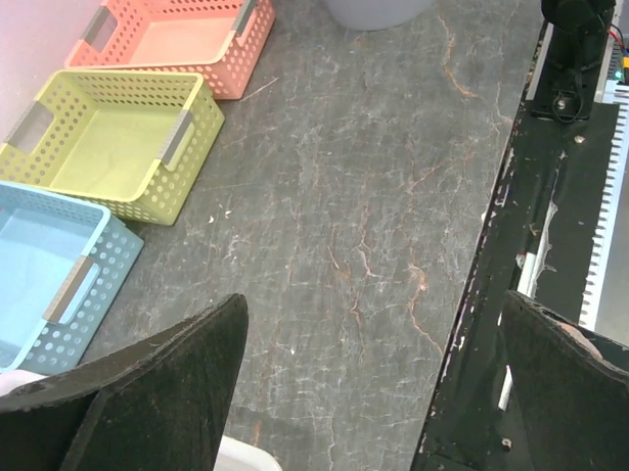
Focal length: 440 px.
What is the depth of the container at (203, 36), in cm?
71.1
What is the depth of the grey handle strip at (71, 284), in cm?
46.9
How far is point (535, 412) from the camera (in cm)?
11.6
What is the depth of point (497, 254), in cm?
48.6
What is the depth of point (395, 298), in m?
0.492
